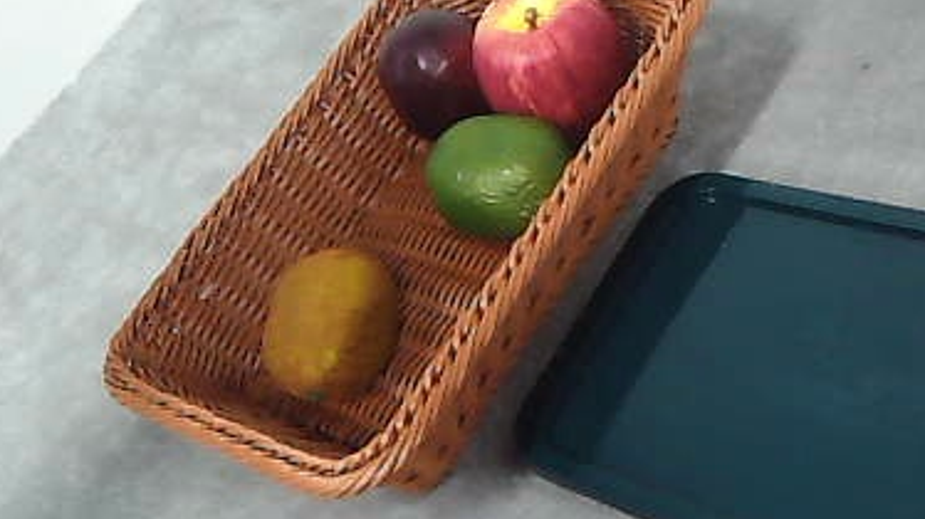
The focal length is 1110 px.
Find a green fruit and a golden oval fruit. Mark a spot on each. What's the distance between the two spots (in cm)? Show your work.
Green fruit: at (500, 169), depth ≈ 47.9 cm
Golden oval fruit: at (332, 322), depth ≈ 47.8 cm
Difference across the image ≈ 9.8 cm
Depth difference = 47.9 - 47.8 = 0.1 cm
Straight-line distance = √(difference across the image² + depth difference²) = √(9.8² + 0.1²) = 9.8 cm
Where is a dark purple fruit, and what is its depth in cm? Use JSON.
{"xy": [431, 67], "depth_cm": 52.7}
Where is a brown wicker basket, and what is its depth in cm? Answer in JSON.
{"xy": [243, 362], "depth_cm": 54.8}
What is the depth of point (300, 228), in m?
0.559
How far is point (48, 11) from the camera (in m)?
1.413
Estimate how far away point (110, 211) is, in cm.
69.5
